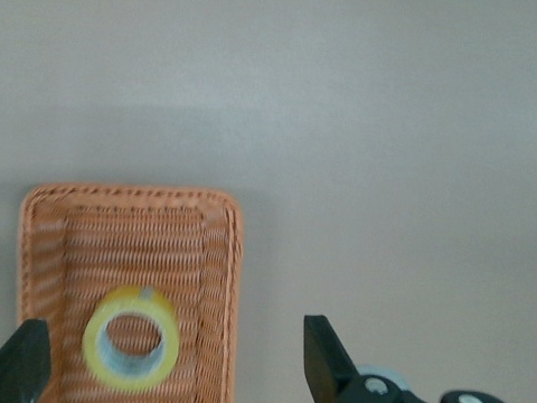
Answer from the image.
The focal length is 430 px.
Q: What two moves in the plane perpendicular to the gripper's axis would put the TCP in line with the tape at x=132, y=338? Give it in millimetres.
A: Move 77 mm to the left and 200 mm down to align with the tape at x=132, y=338.
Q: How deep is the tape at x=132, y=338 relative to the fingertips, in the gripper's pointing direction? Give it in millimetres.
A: I'd say 359 mm.
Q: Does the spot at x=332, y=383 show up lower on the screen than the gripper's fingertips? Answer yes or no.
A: Yes.
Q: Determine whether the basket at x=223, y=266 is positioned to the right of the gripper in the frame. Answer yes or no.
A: yes
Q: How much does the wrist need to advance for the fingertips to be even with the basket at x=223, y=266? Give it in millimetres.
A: Roughly 321 mm ahead of the tips.
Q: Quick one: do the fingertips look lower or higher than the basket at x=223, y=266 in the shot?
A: In the shot, the fingertips appear lower than the basket at x=223, y=266.
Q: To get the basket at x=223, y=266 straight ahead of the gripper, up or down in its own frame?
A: For pointing at the basket at x=223, y=266, the required vertical shift in gripper coordinates is down.
